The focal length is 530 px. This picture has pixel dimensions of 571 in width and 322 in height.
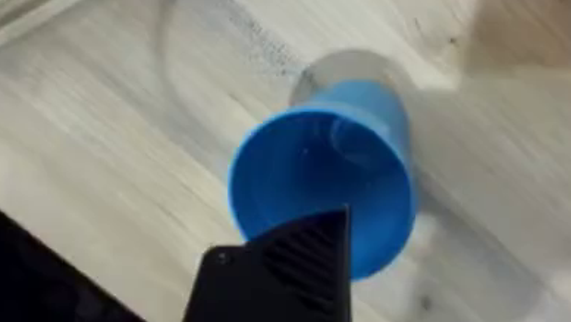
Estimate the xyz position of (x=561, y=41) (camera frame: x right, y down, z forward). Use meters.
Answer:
(0.138, -0.060, 0.257)

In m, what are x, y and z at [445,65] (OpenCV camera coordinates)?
(0.085, -0.051, 0.278)

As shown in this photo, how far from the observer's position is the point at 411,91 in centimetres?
28.7

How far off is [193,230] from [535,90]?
226 millimetres

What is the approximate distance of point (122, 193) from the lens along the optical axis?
1.196ft

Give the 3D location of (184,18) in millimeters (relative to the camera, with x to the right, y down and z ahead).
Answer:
(-55, -79, 312)

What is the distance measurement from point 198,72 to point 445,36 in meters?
0.141

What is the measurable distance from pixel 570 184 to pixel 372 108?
0.456 feet

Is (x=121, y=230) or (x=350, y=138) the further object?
(x=121, y=230)

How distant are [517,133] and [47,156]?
0.294m

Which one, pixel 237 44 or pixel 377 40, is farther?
pixel 237 44

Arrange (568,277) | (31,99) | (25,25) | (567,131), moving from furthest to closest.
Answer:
(31,99) → (25,25) → (568,277) → (567,131)

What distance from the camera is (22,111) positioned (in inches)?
14.34

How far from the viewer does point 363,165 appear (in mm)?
306

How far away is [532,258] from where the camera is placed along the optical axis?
29.8 cm

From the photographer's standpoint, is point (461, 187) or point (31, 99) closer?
point (461, 187)

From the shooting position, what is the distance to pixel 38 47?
345mm

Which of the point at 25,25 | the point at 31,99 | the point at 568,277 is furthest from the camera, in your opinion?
the point at 31,99

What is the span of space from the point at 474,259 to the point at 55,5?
27.9cm

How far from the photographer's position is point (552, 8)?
9.98 inches

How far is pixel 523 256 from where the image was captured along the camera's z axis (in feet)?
0.983

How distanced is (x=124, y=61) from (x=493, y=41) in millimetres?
210

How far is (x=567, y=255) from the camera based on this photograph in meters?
0.291
